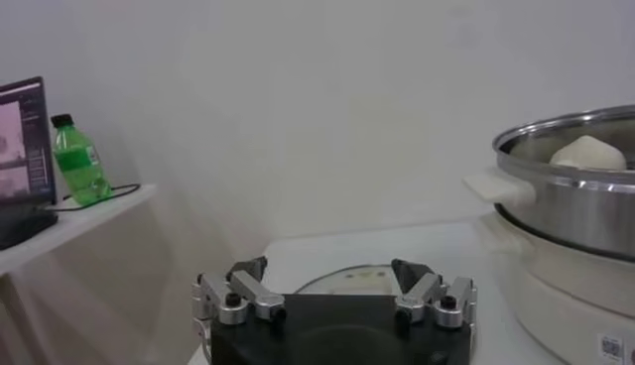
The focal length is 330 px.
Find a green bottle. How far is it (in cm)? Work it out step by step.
Pixel: (80, 159)
Edges: (58, 166), (95, 150)
Size in the image = √((95 - 58)² + (166 - 150)²) = 40 px
True size ≈ 6.9 cm
Distance from the camera = focal length × true size / size in the image = 330 × 6.9 / 40 = 56.9 cm
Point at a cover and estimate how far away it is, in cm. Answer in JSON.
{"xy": [342, 281], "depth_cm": 54.3}
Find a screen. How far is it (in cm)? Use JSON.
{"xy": [20, 129], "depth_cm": 65.7}
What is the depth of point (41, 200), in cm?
64.4
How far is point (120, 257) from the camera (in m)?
0.925
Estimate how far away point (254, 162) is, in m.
0.744
